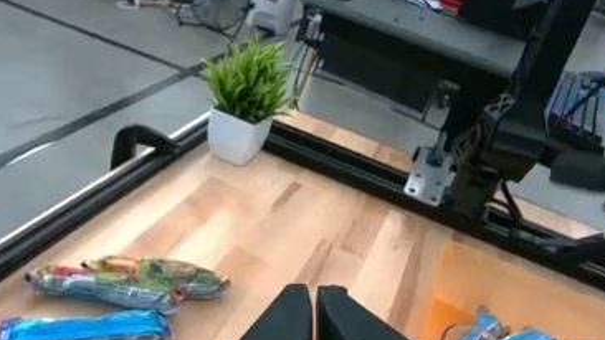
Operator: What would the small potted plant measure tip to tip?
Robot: Around 150 millimeters
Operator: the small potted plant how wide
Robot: Around 98 millimeters
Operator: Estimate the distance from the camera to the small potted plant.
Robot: Around 659 millimeters
